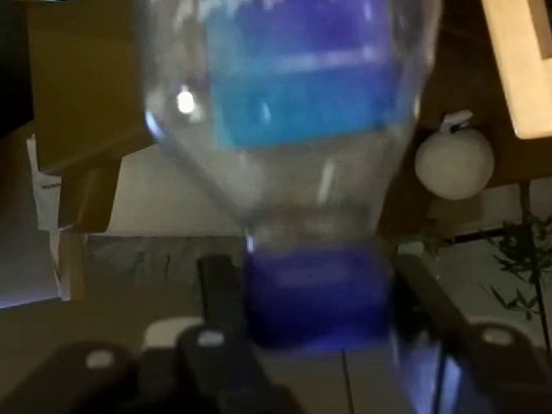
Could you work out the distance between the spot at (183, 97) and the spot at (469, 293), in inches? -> The distance is about 133.8 in.
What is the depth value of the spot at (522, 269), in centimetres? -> Depth: 328.1 cm.
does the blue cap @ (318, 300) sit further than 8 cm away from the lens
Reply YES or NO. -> YES
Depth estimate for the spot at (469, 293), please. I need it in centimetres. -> 342.8 cm from the camera.
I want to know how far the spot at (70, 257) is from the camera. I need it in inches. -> Depth: 95.7 in.
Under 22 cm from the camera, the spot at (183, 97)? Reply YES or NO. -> YES
